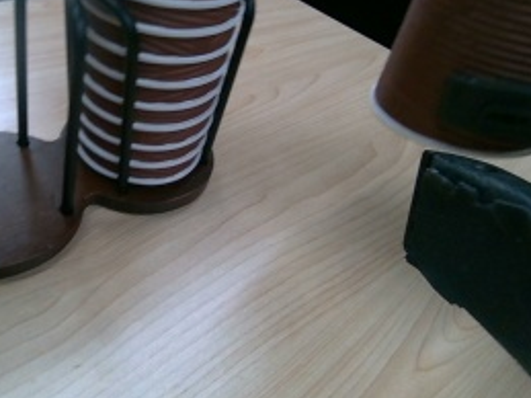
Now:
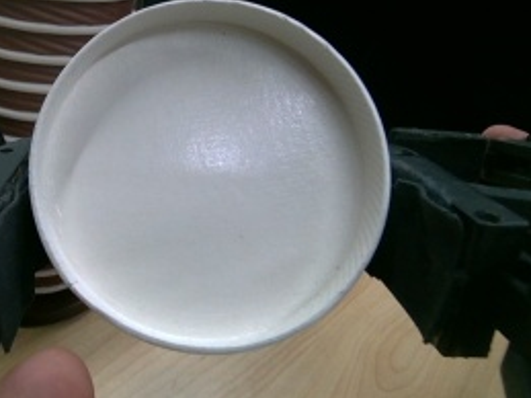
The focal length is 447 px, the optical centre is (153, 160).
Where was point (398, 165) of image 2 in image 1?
on the gripper
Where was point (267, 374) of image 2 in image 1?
[365, 279]
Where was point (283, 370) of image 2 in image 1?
[381, 277]
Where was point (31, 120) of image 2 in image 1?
[164, 6]
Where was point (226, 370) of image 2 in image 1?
[324, 271]
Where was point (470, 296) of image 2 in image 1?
on the gripper
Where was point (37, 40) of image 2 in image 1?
out of view
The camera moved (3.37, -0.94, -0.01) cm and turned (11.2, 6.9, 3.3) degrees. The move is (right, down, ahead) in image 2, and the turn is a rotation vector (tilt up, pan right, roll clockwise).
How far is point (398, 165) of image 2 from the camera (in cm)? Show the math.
Same point in image 1: it moves with the camera, so can't triangulate
Estimated depth ≈ 8.9 cm
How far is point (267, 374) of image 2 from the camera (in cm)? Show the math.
Same point in image 1: (365, 279)
Lens distortion: small
Without the rotation = (365, 279) rotated by (-11.2, -6.9, -3.3) degrees = (323, 359)
Parallax in x = 323 - 267 = 56 px
Pixels from centre = 323 - 153 = 170 px
Depth = (focal length · move right - pixels from centre · move ahead) / parallax = (447 · 3.37 - 170 · (-0.01)) / 56 = (1506.39 - (-1.7)) / 56 = 1508.09 / 56 = 26.9 cm
